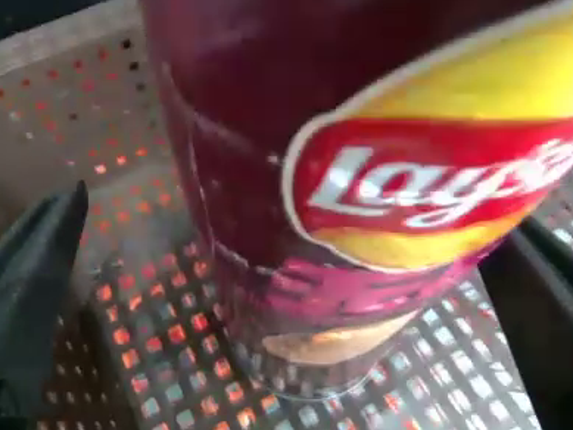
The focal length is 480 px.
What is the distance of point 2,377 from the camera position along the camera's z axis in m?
0.07

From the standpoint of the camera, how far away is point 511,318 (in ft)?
0.34

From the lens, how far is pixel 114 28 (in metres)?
0.18

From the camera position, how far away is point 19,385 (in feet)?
0.25

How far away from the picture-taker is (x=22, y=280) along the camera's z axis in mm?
81

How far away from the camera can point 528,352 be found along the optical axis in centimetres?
9.7

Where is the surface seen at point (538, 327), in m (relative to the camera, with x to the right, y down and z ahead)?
(0.046, 0.021, 0.093)

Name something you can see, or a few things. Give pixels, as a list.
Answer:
- can (404,165)

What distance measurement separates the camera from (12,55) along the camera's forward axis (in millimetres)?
169

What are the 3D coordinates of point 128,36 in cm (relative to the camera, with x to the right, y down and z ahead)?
(-6.1, -6.9, 17.9)

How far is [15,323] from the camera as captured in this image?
0.247ft
